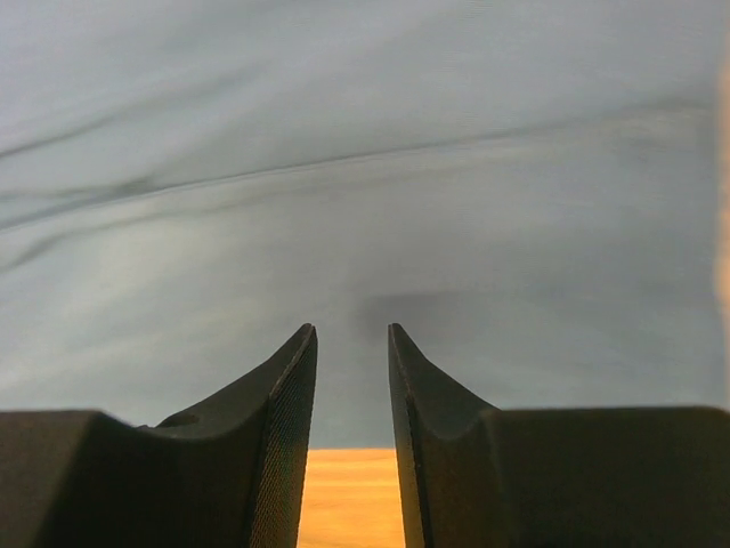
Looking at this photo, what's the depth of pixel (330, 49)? 16.7 centimetres
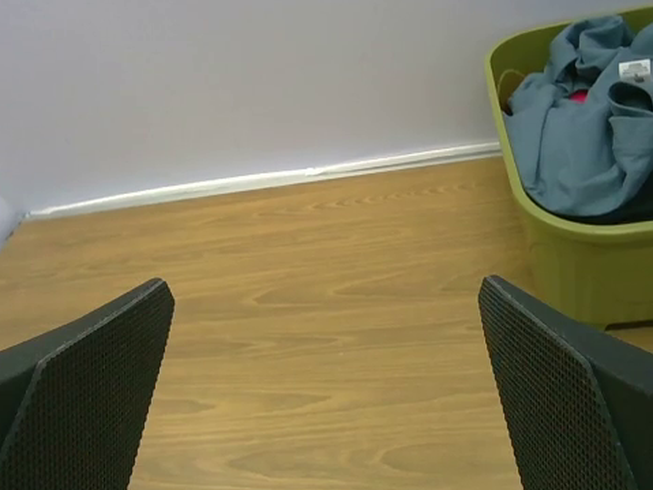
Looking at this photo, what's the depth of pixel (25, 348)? 9.8 centimetres
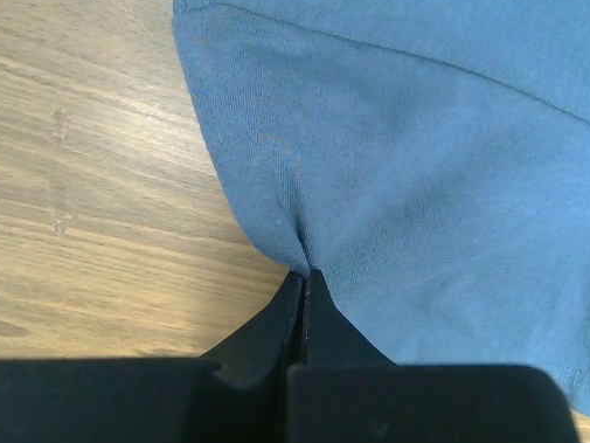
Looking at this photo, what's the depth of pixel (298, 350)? 9.0 centimetres
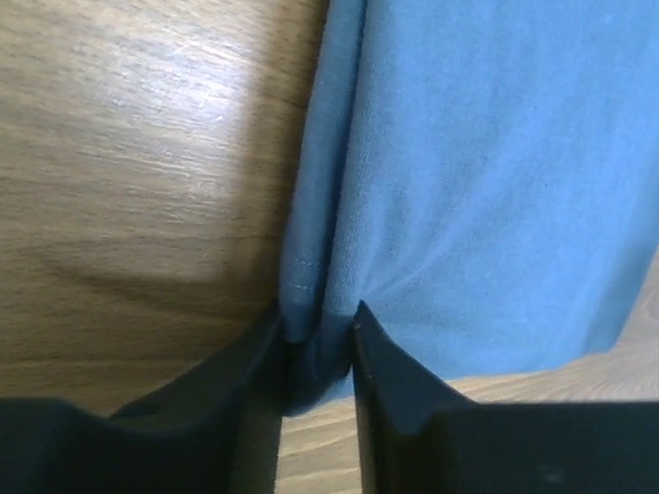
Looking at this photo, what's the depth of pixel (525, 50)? 16.1 centimetres
